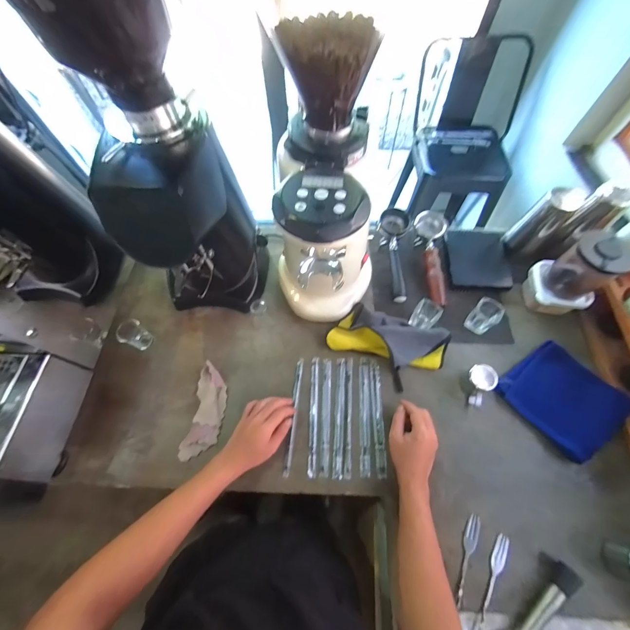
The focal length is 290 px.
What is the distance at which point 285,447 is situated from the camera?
0.533 m

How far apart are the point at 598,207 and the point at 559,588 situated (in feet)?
2.210

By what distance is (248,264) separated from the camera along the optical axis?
2.055ft

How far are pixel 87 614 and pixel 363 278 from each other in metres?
0.615

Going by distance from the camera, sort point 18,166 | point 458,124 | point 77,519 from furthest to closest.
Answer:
point 77,519, point 458,124, point 18,166

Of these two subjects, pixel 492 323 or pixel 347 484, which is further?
pixel 492 323

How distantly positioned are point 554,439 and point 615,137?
0.857 meters

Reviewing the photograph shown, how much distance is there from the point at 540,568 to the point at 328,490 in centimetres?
33.8

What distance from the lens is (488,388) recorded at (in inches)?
20.84

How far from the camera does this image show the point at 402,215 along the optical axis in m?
0.663

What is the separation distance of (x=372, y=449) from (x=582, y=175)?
0.998 metres

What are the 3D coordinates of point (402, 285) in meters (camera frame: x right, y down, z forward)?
(0.196, -0.067, 0.656)

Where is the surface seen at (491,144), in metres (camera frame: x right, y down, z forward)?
(0.640, -0.617, 1.058)

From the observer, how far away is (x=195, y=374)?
1.932ft

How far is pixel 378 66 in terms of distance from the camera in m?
1.900

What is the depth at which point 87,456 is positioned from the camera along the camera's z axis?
0.537m

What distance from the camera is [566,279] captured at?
0.566m

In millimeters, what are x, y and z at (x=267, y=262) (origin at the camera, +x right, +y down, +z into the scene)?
(-115, -128, 707)

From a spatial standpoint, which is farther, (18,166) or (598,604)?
(18,166)

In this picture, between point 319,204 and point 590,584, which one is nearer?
point 319,204

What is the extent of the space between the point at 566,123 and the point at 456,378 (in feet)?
2.947

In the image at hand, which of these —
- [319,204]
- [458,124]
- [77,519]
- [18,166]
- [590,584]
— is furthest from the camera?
[77,519]

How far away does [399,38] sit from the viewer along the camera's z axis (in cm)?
180.9
